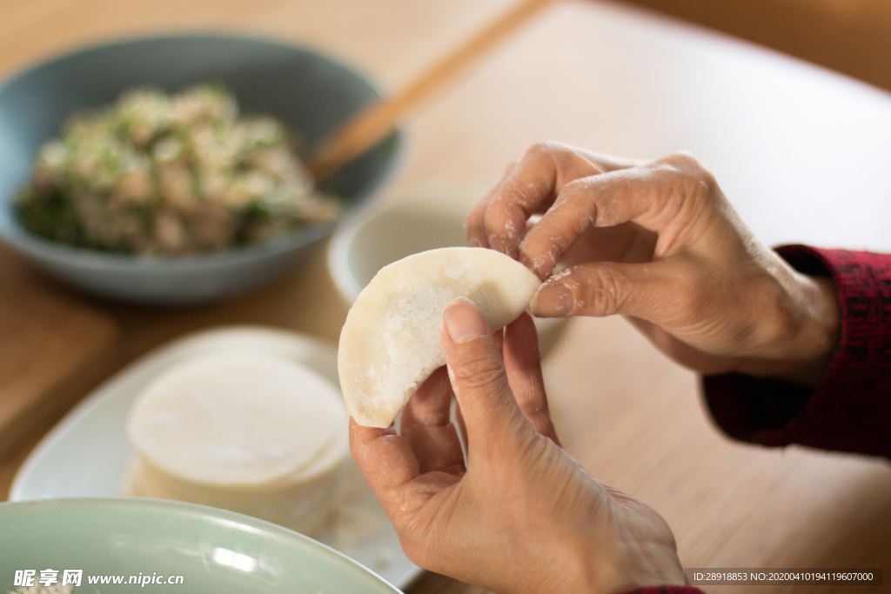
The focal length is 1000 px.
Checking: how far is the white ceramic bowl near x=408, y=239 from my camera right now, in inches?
The camera is 18.0 inches from the white ceramic bowl near x=408, y=239.
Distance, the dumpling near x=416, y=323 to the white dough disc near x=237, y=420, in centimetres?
approx 12.4 centimetres
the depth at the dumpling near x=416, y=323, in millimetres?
About 351 millimetres.
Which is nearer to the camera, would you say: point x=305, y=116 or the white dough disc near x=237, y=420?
The white dough disc near x=237, y=420 is closest.
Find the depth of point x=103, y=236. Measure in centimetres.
Point x=103, y=236 sits about 52.4 centimetres away.
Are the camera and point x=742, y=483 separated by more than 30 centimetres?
yep
